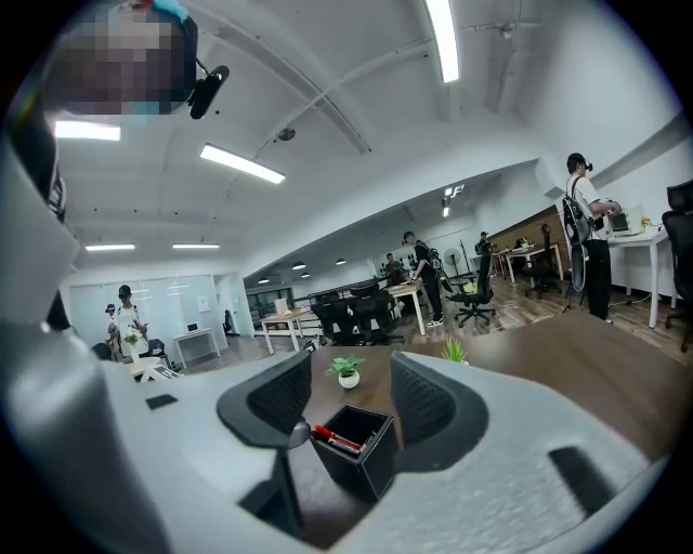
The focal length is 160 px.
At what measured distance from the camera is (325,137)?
2341mm

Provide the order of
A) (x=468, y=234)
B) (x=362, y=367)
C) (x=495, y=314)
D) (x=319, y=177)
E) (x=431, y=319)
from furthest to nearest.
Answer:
(x=468, y=234) > (x=319, y=177) > (x=431, y=319) > (x=495, y=314) > (x=362, y=367)

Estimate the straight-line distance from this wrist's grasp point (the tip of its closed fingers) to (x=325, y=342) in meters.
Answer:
2.82

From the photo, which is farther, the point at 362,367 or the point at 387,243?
the point at 387,243

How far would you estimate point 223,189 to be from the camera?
2.86m

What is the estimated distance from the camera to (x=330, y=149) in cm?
264.8

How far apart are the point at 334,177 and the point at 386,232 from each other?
2580 millimetres

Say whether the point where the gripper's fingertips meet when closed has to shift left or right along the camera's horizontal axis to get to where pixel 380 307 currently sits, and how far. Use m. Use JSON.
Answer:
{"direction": "right", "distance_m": 0.391}

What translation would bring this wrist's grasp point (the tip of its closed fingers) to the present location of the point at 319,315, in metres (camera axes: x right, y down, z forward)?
(-0.400, 0.553, 2.112)

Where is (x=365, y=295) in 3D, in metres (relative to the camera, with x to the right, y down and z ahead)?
(0.187, 0.270, 1.829)

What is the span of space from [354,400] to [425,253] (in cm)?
276.7

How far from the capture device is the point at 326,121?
2.02m

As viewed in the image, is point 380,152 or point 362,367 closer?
point 362,367

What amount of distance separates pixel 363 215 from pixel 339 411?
298.1 cm

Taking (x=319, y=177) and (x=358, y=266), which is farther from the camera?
(x=358, y=266)

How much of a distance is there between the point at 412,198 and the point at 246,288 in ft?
18.37

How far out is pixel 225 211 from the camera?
3.61 metres

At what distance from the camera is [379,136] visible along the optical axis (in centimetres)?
244.5

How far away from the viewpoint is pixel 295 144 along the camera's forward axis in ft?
7.66

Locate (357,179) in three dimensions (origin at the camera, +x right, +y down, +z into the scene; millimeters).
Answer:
(171, -1803, 2892)

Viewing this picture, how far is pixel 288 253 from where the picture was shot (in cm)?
396.2

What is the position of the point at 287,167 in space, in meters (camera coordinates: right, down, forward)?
(-1.240, -2.122, 2.837)

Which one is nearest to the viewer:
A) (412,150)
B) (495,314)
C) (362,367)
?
(362,367)

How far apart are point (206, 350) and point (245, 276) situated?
2637mm

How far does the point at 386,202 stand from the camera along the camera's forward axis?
267.4 centimetres

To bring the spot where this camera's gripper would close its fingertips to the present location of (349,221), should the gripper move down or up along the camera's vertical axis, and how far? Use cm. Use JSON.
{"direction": "up", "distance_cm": 103.7}

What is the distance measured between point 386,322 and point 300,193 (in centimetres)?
341.2
